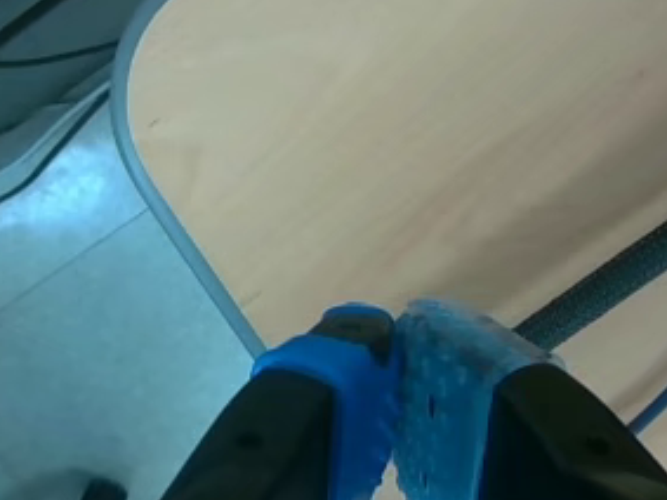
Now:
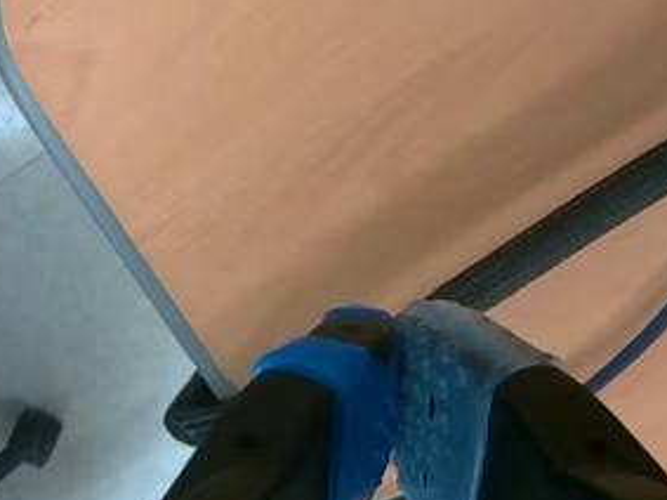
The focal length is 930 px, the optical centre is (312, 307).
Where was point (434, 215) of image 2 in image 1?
[496, 274]
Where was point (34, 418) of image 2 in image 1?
[100, 488]
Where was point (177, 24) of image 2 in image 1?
[274, 120]
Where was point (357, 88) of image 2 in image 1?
[427, 168]
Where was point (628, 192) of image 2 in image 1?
[664, 248]
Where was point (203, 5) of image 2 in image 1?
[296, 104]
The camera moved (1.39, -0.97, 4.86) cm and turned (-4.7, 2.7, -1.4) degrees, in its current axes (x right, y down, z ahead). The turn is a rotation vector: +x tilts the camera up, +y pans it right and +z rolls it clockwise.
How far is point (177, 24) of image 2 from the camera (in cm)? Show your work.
In image 1: (274, 120)
Lens distortion: small
Corrected for the turn = (274, 120) rotated by (4.7, -2.7, 1.4) degrees = (234, 37)
Parallax in x = 234 - 177 = 57 px
Pixels from centre = 234 - 312 = -78 px
Depth = (focal length * move right - pixels from centre * move ahead) / parallax = (930 * 1.39 - (-78) * 4.86) / 57 = (1292.7 - (-379.08)) / 57 = 1671.78 / 57 = 29.3 cm
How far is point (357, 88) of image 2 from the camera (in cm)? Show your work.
In image 1: (427, 168)
Lens distortion: small
Corrected for the turn = (427, 168) rotated by (4.7, -2.7, 1.4) degrees = (388, 92)
Parallax in x = 388 - 357 = 31 px
Pixels from centre = 388 - 312 = 76 px
Depth = (focal length * move right - pixels from centre * move ahead) / parallax = (930 * 1.39 - 76 * 4.86) / 31 = (1292.7 - 369.36) / 31 = 923.34 / 31 = 29.8 cm
